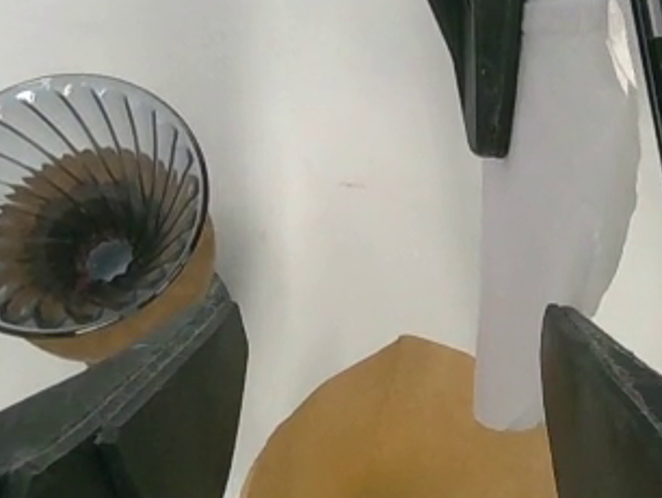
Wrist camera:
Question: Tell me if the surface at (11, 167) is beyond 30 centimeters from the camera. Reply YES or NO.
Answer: YES

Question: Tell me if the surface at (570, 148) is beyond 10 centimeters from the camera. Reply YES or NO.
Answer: YES

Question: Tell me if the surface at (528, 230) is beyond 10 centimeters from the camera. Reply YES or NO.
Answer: YES

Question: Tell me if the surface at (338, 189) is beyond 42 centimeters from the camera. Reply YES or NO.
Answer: YES

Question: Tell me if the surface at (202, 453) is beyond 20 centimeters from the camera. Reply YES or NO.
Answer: NO

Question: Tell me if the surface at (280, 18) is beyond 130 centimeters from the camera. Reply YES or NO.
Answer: NO

